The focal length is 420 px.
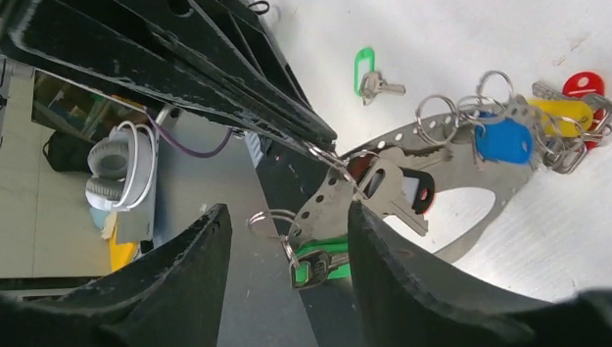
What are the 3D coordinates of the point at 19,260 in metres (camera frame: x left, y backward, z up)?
(1.683, -2.422, -0.508)

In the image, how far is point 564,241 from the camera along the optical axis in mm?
259

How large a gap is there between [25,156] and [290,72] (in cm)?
296.0

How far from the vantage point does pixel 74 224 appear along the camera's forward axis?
2.730 meters

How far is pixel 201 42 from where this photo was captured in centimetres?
16.2

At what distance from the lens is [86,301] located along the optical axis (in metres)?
0.066

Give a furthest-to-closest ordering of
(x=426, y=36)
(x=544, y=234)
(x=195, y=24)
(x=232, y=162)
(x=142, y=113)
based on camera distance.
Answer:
(x=142, y=113) → (x=232, y=162) → (x=426, y=36) → (x=544, y=234) → (x=195, y=24)

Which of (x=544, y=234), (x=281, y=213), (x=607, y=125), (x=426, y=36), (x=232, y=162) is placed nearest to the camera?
(x=607, y=125)

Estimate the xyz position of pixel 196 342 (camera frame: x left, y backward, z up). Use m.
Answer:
(0.025, -0.096, -0.038)

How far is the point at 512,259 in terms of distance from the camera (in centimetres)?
28.2

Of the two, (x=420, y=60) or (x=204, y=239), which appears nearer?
(x=204, y=239)

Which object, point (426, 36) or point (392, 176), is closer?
point (392, 176)

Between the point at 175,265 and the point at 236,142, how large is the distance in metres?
0.529

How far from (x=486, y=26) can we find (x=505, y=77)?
0.046 m

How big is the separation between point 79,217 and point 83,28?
301.1 centimetres

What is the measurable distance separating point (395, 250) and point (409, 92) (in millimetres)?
290

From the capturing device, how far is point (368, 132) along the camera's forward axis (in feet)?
1.313

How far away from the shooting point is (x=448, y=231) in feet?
1.055

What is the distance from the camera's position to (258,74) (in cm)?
17.1

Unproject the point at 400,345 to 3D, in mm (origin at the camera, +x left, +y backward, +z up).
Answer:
(-17, -79, -32)

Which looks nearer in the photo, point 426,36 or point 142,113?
point 426,36

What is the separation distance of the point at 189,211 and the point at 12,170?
263.1cm

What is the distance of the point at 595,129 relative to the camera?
249 mm
